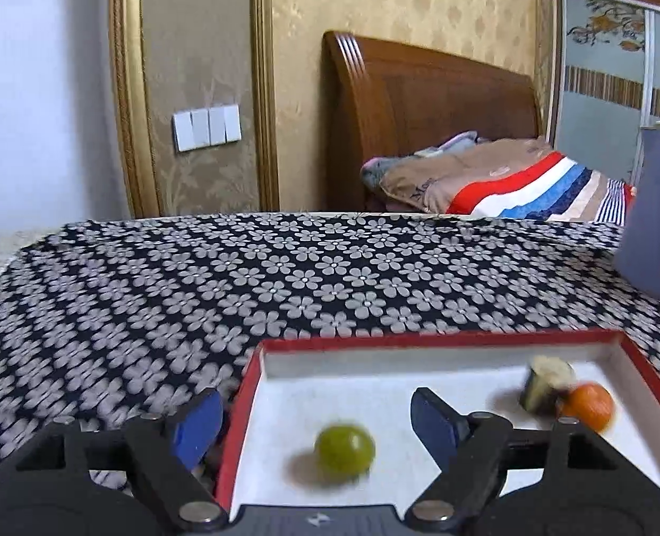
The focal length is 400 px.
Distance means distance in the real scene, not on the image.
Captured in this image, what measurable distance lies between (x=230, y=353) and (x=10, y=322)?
0.915 feet

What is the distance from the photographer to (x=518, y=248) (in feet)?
1.646

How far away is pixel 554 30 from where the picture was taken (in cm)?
221.8

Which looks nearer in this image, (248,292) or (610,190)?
(248,292)

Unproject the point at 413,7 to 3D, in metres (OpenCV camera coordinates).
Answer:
(0.327, -1.018, 1.278)

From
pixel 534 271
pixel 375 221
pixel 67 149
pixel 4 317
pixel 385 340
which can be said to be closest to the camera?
pixel 385 340

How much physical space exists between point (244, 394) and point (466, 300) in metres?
0.256

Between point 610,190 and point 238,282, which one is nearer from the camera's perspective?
point 238,282

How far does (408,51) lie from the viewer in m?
1.266

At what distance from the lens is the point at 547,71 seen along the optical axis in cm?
229.4

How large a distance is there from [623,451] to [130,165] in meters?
0.929

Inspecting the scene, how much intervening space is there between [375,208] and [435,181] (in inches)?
8.13

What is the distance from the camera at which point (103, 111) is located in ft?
2.490

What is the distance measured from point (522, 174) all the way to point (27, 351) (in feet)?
4.818

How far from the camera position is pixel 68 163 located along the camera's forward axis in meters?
0.743

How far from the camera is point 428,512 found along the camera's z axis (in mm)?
57

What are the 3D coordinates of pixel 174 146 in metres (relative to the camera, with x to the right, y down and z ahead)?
(-0.353, -0.285, 0.839)

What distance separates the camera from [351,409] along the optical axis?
260 millimetres

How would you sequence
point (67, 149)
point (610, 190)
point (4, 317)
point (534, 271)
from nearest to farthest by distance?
point (4, 317) < point (534, 271) < point (67, 149) < point (610, 190)

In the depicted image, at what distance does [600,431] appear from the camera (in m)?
0.211

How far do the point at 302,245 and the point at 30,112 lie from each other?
0.703 meters

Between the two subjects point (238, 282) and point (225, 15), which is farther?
point (225, 15)

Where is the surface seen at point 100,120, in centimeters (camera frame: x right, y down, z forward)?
(-52.3, -35.3, 76.2)
